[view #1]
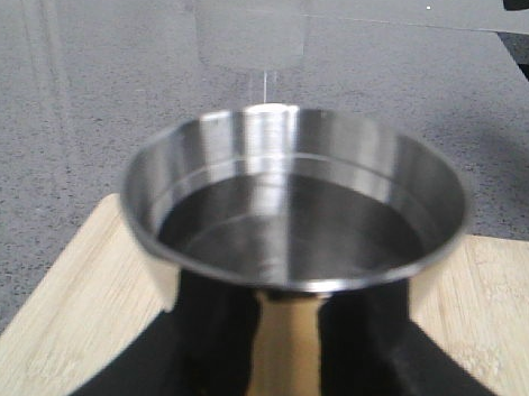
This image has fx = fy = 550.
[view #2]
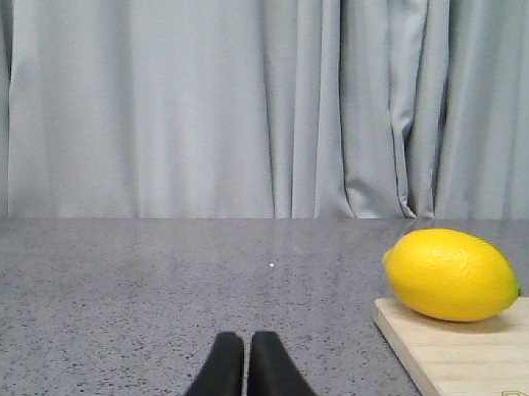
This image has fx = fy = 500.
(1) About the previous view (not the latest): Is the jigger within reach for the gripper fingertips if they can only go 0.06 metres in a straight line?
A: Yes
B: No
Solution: A
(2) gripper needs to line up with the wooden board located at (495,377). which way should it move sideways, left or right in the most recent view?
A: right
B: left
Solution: A
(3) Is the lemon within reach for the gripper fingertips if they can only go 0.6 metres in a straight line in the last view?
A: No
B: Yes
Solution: B
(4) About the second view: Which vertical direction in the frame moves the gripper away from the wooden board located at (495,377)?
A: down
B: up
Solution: B
